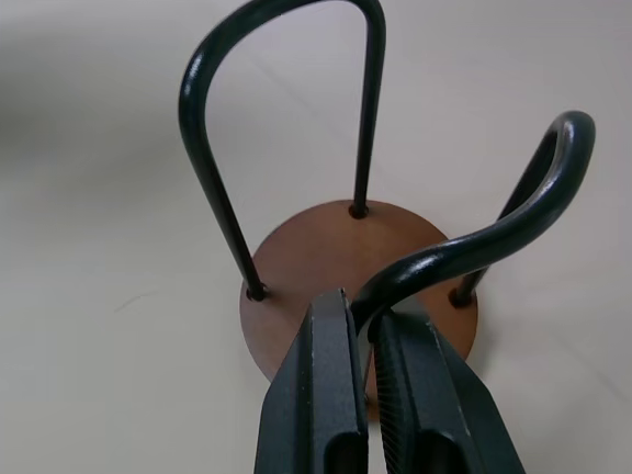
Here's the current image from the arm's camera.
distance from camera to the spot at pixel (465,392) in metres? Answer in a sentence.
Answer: Measured from the camera, the spot at pixel (465,392) is 0.066 meters away.
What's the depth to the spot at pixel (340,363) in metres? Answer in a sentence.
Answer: The spot at pixel (340,363) appears at a camera distance of 0.067 meters.
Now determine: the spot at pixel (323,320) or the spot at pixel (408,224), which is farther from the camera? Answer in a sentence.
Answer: Ranking the spot at pixel (323,320) and the spot at pixel (408,224) by depth, the farther comes out as the spot at pixel (408,224).
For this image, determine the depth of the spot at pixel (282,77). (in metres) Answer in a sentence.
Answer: The distance between the lens and the spot at pixel (282,77) is 0.284 meters.
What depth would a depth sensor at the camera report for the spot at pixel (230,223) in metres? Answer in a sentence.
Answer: The image puts the spot at pixel (230,223) at a depth of 0.126 meters.
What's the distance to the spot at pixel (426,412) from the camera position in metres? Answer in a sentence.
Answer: In this image, the depth of the spot at pixel (426,412) is roughly 0.062 meters.
